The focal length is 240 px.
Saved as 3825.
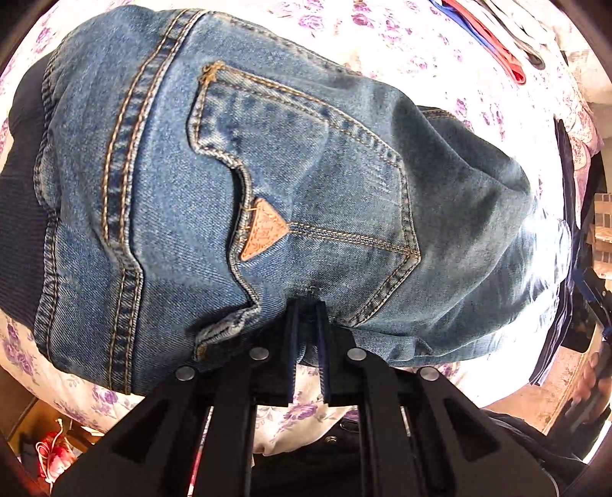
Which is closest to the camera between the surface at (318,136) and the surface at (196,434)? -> the surface at (196,434)
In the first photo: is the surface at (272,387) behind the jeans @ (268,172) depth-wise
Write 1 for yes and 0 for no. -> 0
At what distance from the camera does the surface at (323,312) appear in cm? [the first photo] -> 9.8 cm
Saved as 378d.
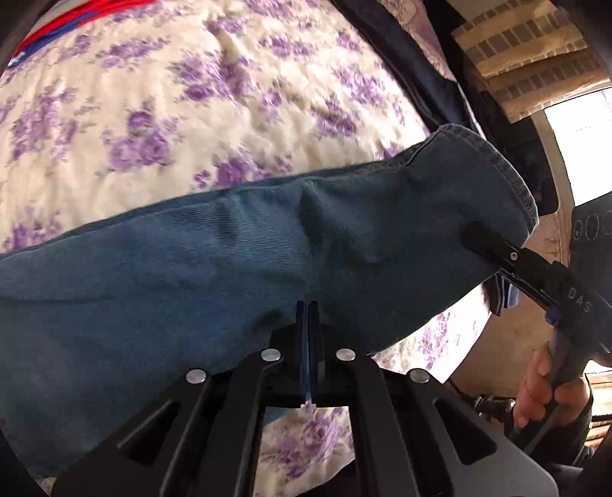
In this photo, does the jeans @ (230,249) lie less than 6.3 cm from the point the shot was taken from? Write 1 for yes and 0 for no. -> 0
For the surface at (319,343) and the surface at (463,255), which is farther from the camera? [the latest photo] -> the surface at (463,255)
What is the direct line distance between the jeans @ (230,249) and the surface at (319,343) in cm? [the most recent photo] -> 6.6 cm
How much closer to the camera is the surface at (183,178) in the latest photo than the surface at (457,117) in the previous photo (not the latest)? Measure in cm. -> 2.2 cm
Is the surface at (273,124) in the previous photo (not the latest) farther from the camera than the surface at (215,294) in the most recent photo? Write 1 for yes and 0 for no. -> 0
